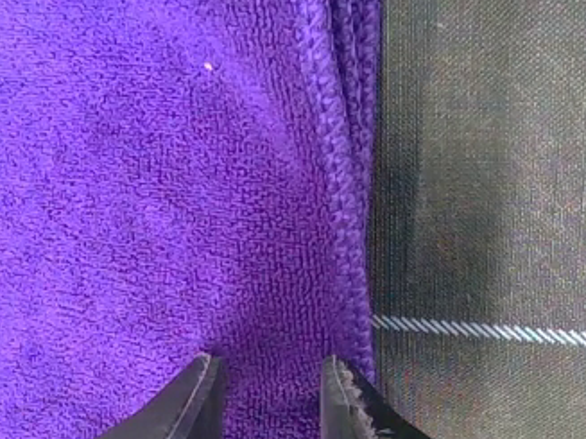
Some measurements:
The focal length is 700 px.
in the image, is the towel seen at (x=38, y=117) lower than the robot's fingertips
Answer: No.
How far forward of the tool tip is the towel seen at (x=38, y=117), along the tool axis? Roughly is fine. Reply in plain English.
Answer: The approach depth from the fingertips to the towel seen at (x=38, y=117) is about 0.04m.
